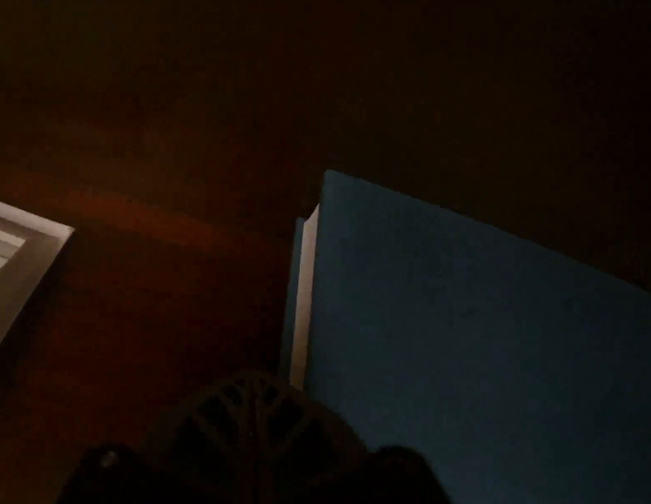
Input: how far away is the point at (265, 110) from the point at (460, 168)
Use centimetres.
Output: About 8 centimetres apart.
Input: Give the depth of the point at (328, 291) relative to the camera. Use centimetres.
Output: That's 13 centimetres.
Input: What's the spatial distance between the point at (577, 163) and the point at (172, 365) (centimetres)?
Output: About 17 centimetres, straight-line.
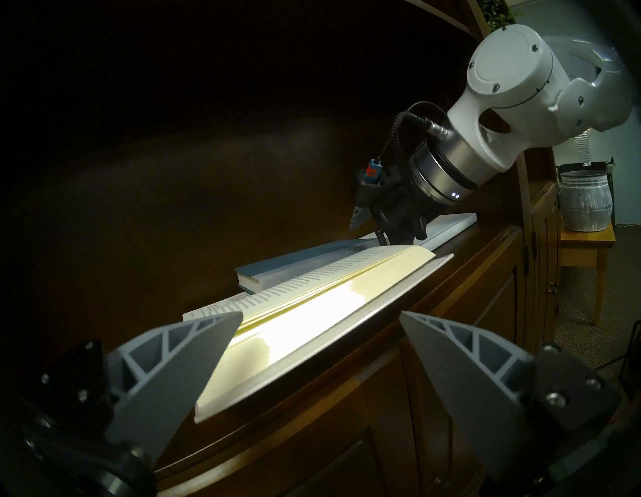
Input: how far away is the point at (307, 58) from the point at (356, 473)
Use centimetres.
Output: About 60 centimetres apart.
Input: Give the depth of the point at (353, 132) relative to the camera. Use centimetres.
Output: That's 58 centimetres.
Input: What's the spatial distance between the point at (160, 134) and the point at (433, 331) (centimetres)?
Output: About 47 centimetres, straight-line.
